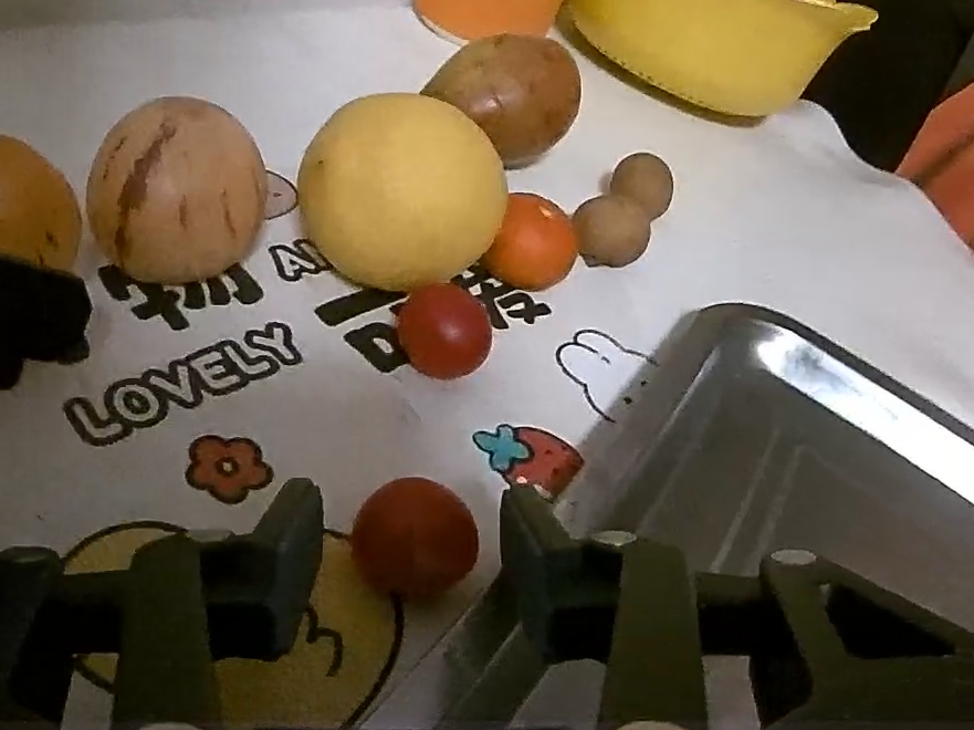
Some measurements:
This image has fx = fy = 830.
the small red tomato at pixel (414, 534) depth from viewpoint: 16 centimeters
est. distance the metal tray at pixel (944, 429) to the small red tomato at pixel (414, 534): 22 centimeters
